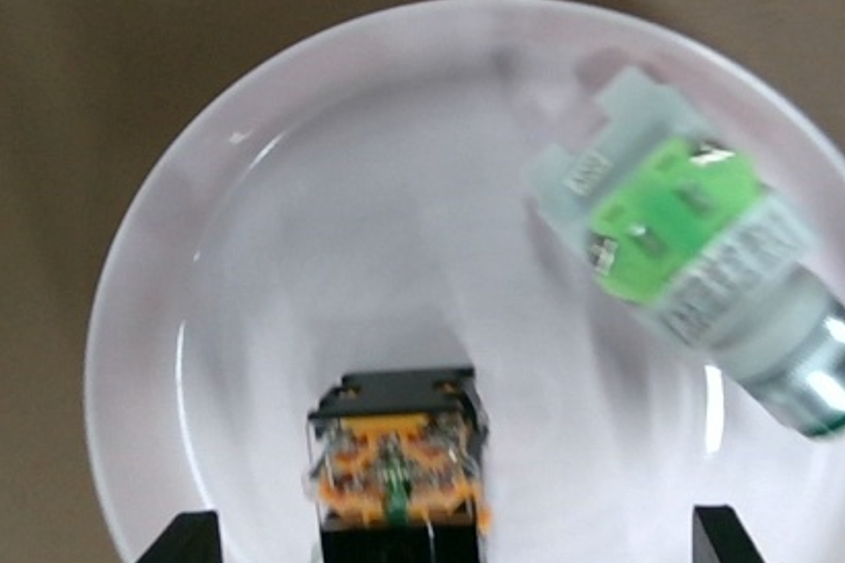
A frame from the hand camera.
Are my fingertips within 160 millimeters of the pink plate at x=260, y=209? Answer in JSON.
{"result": true}
lateral offset of the orange switch at x=396, y=504 from the gripper fingers? Answer in mm. Answer in JSON. Use signs: + is right.
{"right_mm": -12}
Need the vertical delta between the gripper's pointing axis and the orange switch at x=396, y=504 in end-effector coordinates. Answer in mm. Answer in JSON. Use signs: + is up.
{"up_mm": 4}
